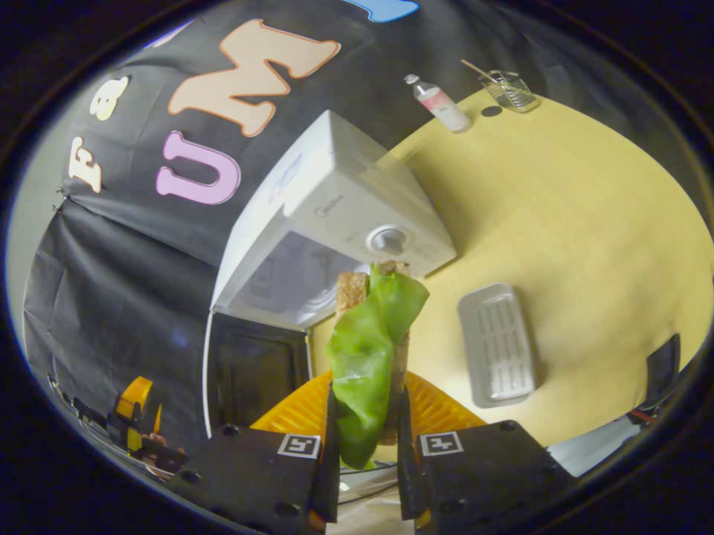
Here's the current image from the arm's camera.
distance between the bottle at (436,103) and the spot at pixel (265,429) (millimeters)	557
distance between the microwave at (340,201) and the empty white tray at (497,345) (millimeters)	263
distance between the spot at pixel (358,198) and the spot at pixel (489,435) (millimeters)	224
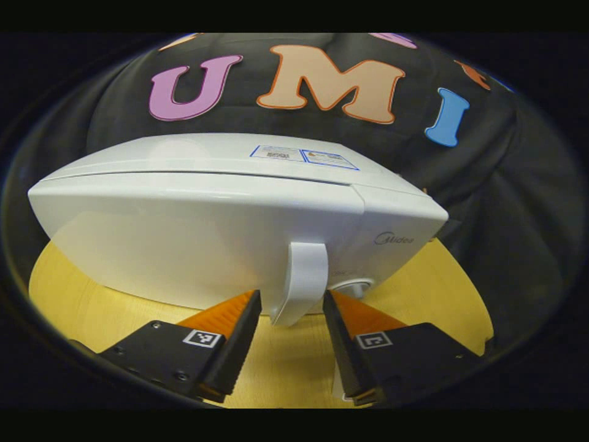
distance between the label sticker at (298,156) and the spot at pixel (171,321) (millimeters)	287
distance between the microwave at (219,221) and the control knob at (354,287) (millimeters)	151
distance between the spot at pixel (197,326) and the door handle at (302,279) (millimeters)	73
